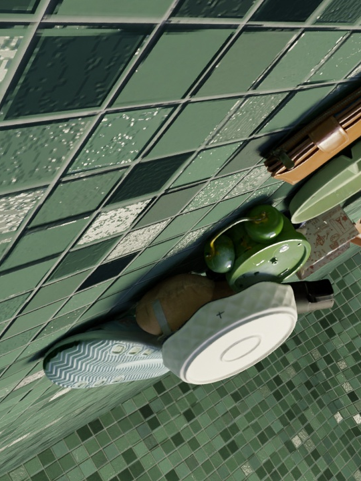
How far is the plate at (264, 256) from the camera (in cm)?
94.2
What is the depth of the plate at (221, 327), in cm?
84.5
